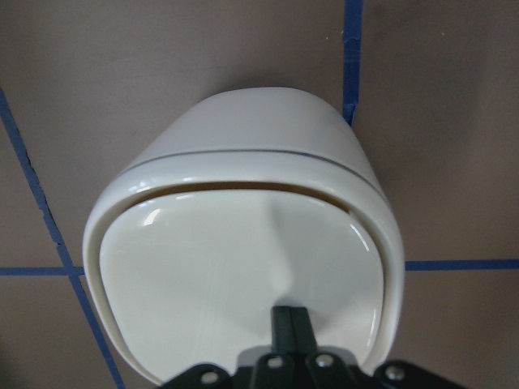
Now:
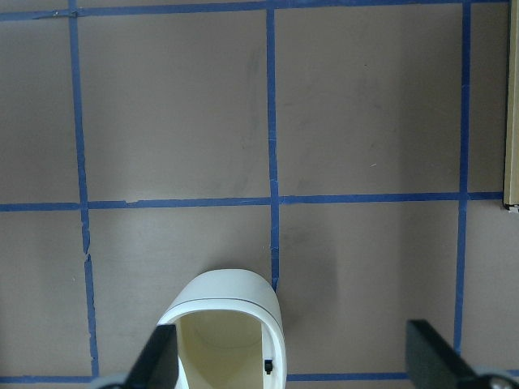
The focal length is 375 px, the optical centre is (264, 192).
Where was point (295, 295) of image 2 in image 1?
[389, 135]
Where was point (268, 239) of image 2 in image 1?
[340, 18]
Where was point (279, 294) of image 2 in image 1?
[359, 135]
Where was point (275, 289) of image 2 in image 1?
[351, 126]
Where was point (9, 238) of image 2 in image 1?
out of view
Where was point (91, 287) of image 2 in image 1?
[17, 135]
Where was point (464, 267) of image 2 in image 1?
out of view
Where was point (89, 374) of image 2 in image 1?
[59, 264]
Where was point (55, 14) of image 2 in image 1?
out of view
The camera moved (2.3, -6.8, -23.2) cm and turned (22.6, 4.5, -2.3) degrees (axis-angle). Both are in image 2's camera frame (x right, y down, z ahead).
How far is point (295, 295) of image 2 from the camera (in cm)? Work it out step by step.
Same point in image 1: (389, 135)
Lens distortion: small
With the camera's turn undone = (389, 135) rotated by (-22.6, -4.5, 2.3) degrees = (358, 289)
Disparity in x = 358 − 295 = 63 px
Pixels from centre = 358 − 264 = 94 px
Depth = (focal length × move right − pixels from centre × move ahead) ÷ disparity = (375 × 2.3 − 94 × (-23.2)) ÷ 63 = (862.5 − (-2180.8)) ÷ 63 = 3043.3 ÷ 63 = 48.3 cm
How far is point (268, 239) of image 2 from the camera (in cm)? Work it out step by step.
Same point in image 1: (340, 18)
Lens distortion: small
With the camera's turn undone = (340, 18) rotated by (-22.6, -4.5, 2.3) degrees = (307, 180)
Disparity in y = 180 − 239 = -59 px
Pixels from centre = 180 − 192 = -12 px
Depth = (focal length × move down − pixels from centre × move ahead) ÷ disparity = (375 × (-6.8) − (-12) × (-23.2)) ÷ (-59) = (-2550 − 278.4) ÷ (-59) = -2828.4 ÷ (-59) = 47.9 cm
